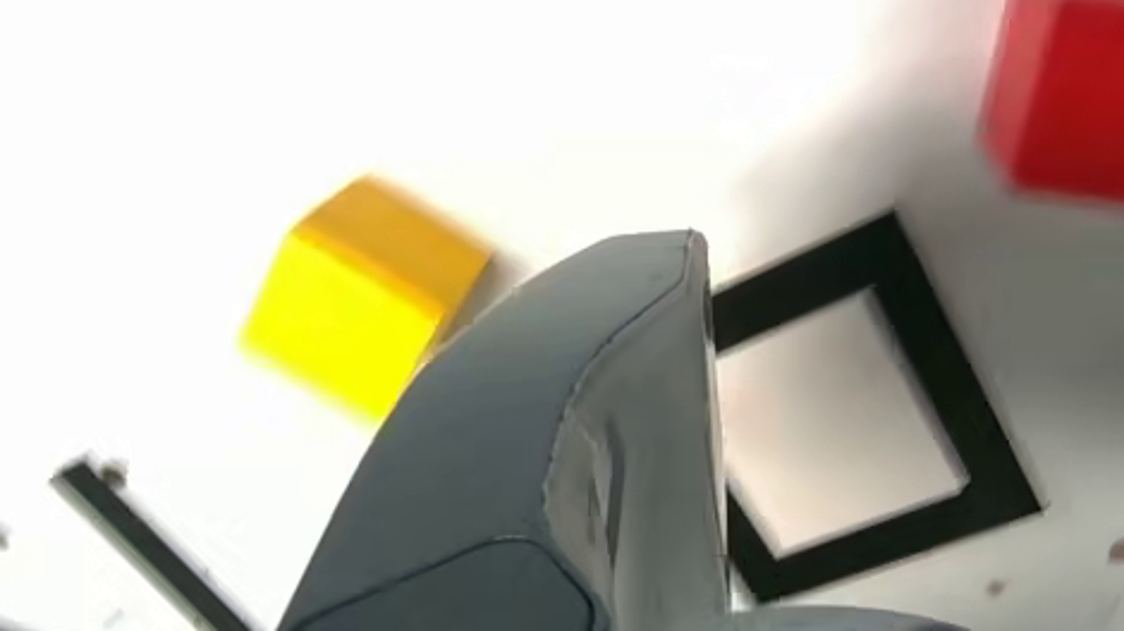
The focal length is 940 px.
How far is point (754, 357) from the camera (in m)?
0.258
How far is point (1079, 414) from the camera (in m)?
0.255
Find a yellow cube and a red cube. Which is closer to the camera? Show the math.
Yellow cube: at (371, 278), depth: about 21.5 cm
Red cube: at (1120, 84), depth: about 17.8 cm
Compare the depths: 17.8 < 21.5
Closer to the camera: red cube
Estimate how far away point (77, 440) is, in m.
0.302
